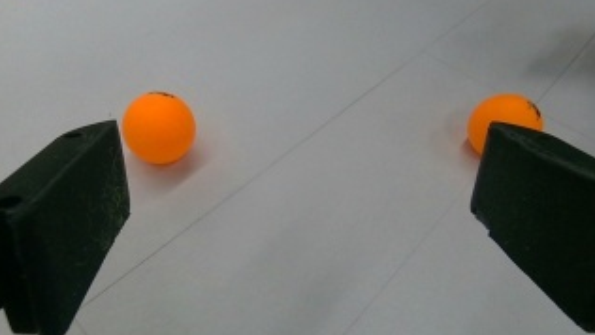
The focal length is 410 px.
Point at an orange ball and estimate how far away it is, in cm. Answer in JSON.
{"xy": [159, 127], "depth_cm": 21.3}
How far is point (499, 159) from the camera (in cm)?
8.8
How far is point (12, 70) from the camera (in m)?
0.283
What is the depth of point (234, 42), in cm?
32.2
